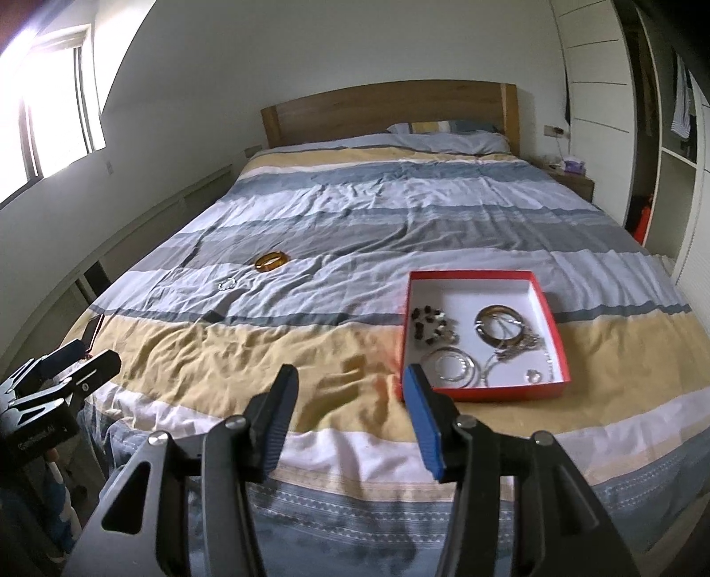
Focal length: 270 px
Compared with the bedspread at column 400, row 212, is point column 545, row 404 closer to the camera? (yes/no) Yes
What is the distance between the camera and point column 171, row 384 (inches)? Roughly 13.7 inches
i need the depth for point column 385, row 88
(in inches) Roughly 55.5 inches
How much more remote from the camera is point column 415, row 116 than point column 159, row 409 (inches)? Roughly 46.2 inches
